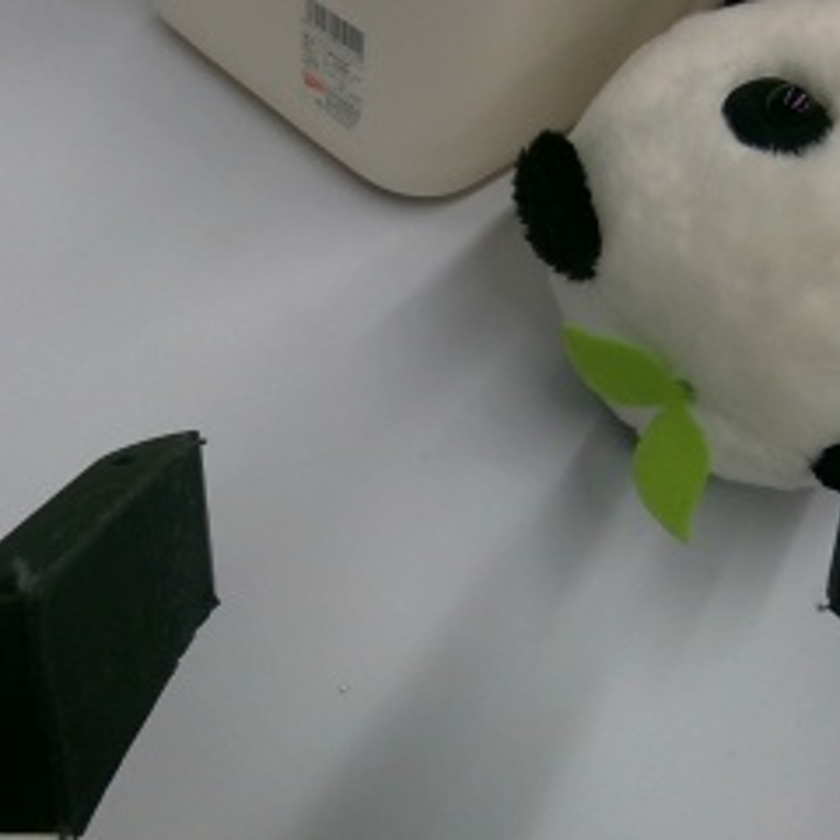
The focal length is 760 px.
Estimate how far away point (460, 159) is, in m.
0.256
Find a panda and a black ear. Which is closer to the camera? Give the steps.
Panda: at (806, 201), depth ≈ 16.8 cm
Black ear: at (551, 183), depth ≈ 19.0 cm
Depths: 16.8 < 19.0
Closer: panda
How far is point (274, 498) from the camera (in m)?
0.208
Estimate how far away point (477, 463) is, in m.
0.226
